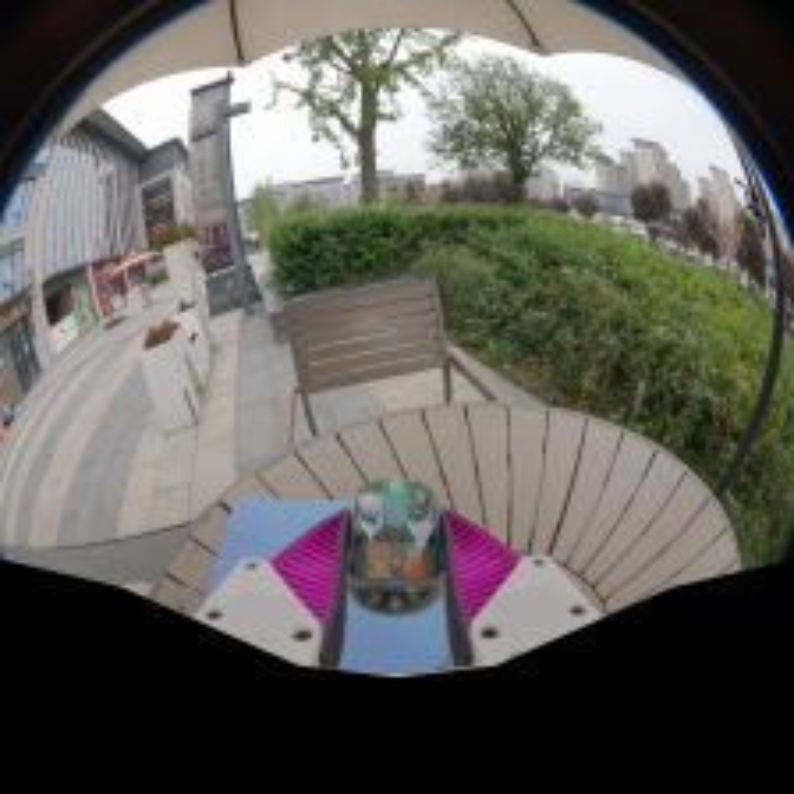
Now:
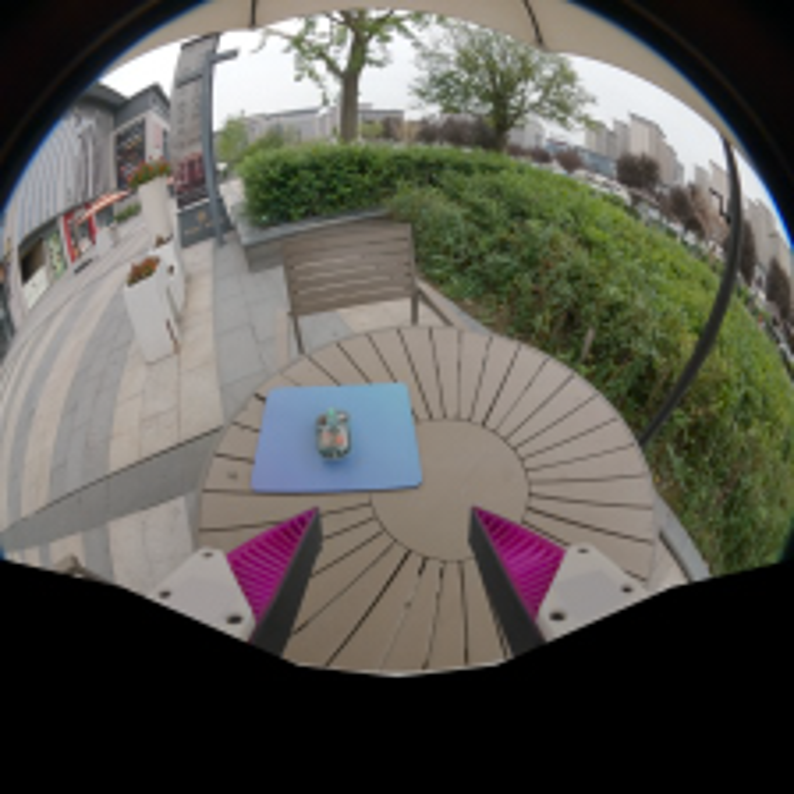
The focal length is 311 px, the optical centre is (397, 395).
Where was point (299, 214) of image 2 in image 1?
[325, 282]
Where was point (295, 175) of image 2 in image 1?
[318, 240]
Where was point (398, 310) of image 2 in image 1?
[432, 381]
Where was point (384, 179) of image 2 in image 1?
[409, 241]
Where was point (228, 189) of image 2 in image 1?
[258, 259]
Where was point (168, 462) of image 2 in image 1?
[177, 540]
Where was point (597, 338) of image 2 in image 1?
[649, 389]
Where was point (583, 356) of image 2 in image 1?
[635, 412]
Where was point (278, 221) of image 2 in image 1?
[304, 290]
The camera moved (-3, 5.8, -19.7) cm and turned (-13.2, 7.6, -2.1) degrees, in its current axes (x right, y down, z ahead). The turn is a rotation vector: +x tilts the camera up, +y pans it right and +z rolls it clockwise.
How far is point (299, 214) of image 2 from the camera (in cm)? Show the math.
In image 1: (325, 282)
Lens distortion: too large to triangulate
Depth by eye ~ 278.9 cm
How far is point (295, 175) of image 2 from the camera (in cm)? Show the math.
In image 1: (318, 240)
Lens distortion: too large to triangulate
Depth by eye ~ 248.2 cm
